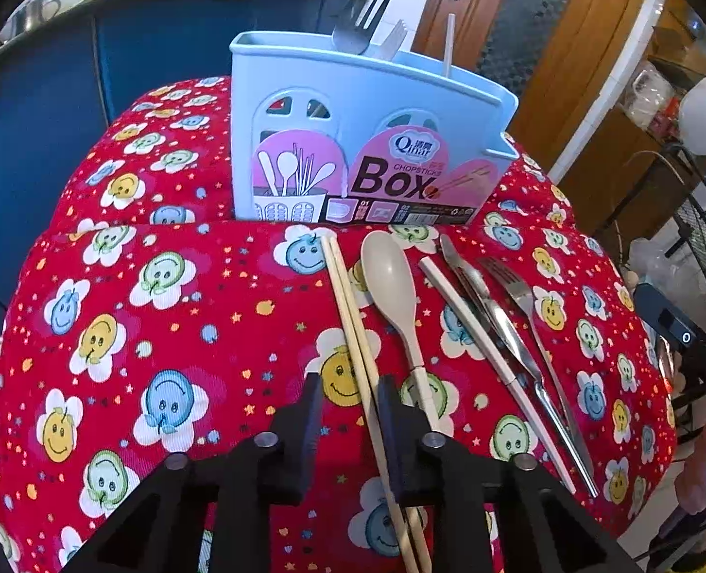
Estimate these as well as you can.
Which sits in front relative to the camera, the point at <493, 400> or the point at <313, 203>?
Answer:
the point at <493, 400>
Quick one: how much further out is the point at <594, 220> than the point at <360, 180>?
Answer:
around 748 millimeters
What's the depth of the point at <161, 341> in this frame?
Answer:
around 125 millimeters
